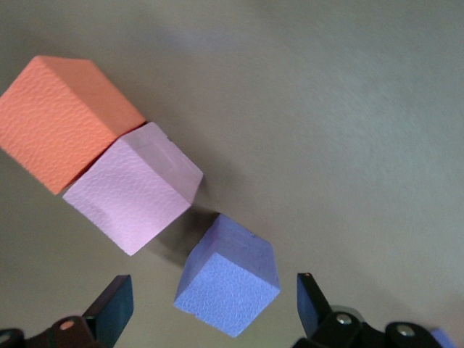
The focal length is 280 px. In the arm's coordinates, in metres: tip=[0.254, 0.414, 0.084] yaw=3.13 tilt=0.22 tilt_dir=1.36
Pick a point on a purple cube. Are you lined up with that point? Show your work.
Purple cube: pixel (228, 279)
Spot straight below the gripper: (220, 239)
Gap right in the image ~ 0.006 m
Gap up in the image ~ -0.025 m
Image right, in the arm's axes = (cos(yaw), sin(yaw)) = (cos(3.13), sin(3.13)) = (-1.000, 0.012)
Image up, in the arm's axes = (-sin(yaw), cos(yaw)) = (-0.012, -1.000)
Move = gap right * image right + gap up * image up = 0.006 * (-1.000, 0.012) + (-0.025) * (-0.012, -1.000) = (-0.006, 0.025) m
Goal = tip + move = (0.254, 0.414) + (-0.006, 0.025) = (0.248, 0.439) m
Distance to move = sqrt((-0.006)**2 + 0.025**2) = 0.026 m
Lined up (within 0.02 m)? 0.026 >= 0.02, so no
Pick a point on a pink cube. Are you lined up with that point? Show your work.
Pink cube: pixel (134, 192)
Spot straight below the gripper: (220, 239)
Gap right in the image ~ -0.051 m
Gap up in the image ~ 0.043 m
Image right, in the arm's axes = (cos(yaw), sin(yaw)) = (cos(3.13), sin(3.13)) = (-1.000, 0.012)
Image up, in the arm's axes = (-sin(yaw), cos(yaw)) = (-0.012, -1.000)
Move = gap right * image right + gap up * image up = -0.051 * (-1.000, 0.012) + 0.043 * (-0.012, -1.000) = (0.050, -0.044) m
Goal = tip + move = (0.254, 0.414) + (0.050, -0.044) = (0.304, 0.370) m
Distance to move = sqrt(0.050**2 + (-0.044)**2) = 0.067 m
Lined up (within 0.02 m)? 0.067 >= 0.02, so no
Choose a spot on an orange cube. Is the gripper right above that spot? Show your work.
Orange cube: pixel (61, 119)
Spot straight below the gripper: (220, 239)
Gap right in the image ~ -0.088 m
Gap up in the image ~ 0.089 m
Image right, in the arm's axes = (cos(yaw), sin(yaw)) = (cos(3.13), sin(3.13)) = (-1.000, 0.012)
Image up, in the arm's axes = (-sin(yaw), cos(yaw)) = (-0.012, -1.000)
Move = gap right * image right + gap up * image up = -0.088 * (-1.000, 0.012) + 0.089 * (-0.012, -1.000) = (0.087, -0.090) m
Goal = tip + move = (0.254, 0.414) + (0.087, -0.090) = (0.341, 0.324) m
Distance to move = sqrt(0.087**2 + (-0.090)**2) = 0.125 m
Lined up (within 0.02 m)? 0.125 >= 0.02, so no
